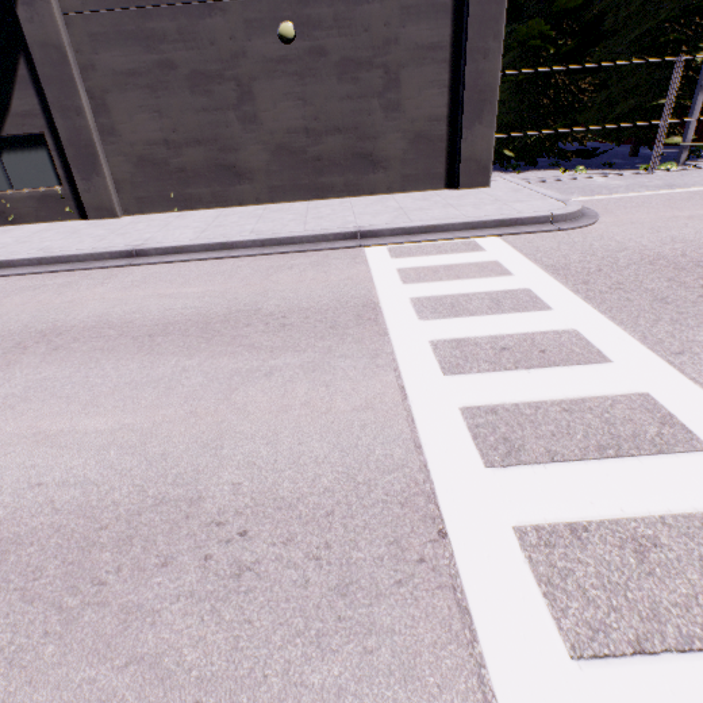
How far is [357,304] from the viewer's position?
6667mm

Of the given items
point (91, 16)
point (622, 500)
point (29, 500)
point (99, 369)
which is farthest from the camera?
point (91, 16)

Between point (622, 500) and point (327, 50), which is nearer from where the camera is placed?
point (622, 500)

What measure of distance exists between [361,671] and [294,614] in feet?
1.67

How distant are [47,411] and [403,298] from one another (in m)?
4.90

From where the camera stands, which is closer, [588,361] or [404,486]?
[404,486]

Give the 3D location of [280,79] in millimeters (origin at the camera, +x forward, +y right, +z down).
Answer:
(11295, -1913, -7259)

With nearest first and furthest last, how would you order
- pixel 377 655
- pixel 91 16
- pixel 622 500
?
pixel 377 655 < pixel 622 500 < pixel 91 16

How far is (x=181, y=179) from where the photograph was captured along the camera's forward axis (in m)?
12.4

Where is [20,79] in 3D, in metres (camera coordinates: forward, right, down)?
(10.90, -8.69, -7.15)

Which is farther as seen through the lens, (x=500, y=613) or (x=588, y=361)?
(x=588, y=361)

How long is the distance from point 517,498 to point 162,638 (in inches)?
101

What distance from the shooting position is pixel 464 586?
110 inches

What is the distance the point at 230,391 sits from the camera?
4816 mm

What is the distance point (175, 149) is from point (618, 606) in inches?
532

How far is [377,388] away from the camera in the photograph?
4.70 meters

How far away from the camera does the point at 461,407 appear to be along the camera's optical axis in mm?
4342

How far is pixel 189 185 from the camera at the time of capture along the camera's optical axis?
1246 cm

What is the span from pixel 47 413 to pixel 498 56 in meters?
12.8

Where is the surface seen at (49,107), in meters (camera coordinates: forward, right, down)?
(11.09, -8.05, -6.49)

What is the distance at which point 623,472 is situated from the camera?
3.52 meters

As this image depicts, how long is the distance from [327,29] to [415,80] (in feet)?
8.53

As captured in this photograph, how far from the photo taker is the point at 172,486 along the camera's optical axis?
11.9 feet
